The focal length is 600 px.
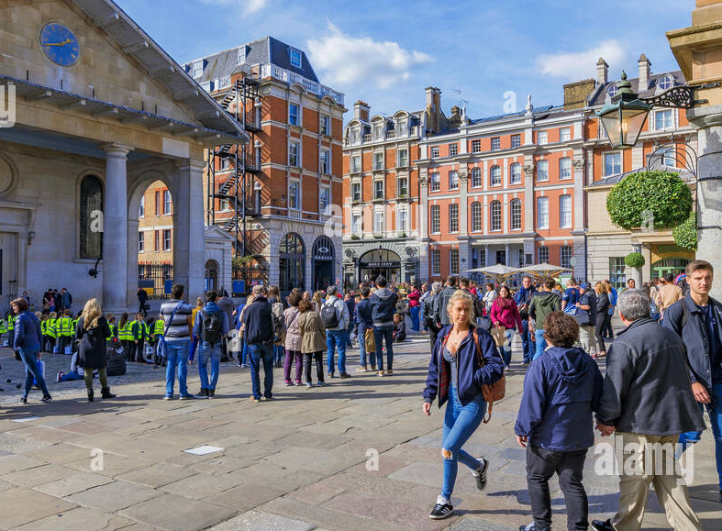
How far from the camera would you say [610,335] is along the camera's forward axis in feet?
53.3

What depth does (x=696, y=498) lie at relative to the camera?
16.0ft

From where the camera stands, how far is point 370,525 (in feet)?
14.7

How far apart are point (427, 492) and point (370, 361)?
7.97 metres

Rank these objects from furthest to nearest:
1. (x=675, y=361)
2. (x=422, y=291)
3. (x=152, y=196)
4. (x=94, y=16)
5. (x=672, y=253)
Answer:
1. (x=152, y=196)
2. (x=672, y=253)
3. (x=422, y=291)
4. (x=94, y=16)
5. (x=675, y=361)

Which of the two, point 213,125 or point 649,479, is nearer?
point 649,479

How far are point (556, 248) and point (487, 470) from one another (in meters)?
45.7

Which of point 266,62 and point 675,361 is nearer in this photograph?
point 675,361

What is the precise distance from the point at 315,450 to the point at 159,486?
1.71m

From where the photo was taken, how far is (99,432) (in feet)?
24.8

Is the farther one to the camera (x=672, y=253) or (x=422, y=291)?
(x=672, y=253)

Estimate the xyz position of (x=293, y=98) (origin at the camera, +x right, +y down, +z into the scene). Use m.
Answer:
(-4.87, -12.11, 43.91)

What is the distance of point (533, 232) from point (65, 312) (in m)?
39.6

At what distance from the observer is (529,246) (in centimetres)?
4977

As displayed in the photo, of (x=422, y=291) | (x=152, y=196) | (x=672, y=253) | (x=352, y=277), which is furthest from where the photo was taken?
(x=352, y=277)

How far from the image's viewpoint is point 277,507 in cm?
487

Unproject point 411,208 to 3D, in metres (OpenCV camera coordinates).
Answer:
(4.78, -5.32, 56.40)

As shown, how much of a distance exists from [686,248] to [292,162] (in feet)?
85.9

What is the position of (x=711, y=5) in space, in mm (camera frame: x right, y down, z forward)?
(4118, -3057, 6998)

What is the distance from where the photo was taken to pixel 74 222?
25.3 metres

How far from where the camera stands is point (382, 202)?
191 feet

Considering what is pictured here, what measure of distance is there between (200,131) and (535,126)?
1301 inches

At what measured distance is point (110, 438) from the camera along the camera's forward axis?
7213 mm
